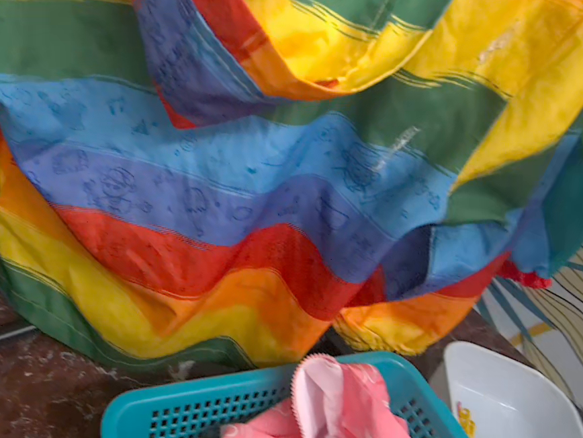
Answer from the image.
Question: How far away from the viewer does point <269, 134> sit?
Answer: Approx. 340 mm.

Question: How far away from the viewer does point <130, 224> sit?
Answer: Approx. 372 mm.

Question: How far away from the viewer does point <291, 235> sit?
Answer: Approx. 443 mm.

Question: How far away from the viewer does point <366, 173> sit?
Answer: Approx. 381 mm.

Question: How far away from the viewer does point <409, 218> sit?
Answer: Approx. 358 mm.

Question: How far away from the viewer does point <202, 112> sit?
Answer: Approx. 270 mm.

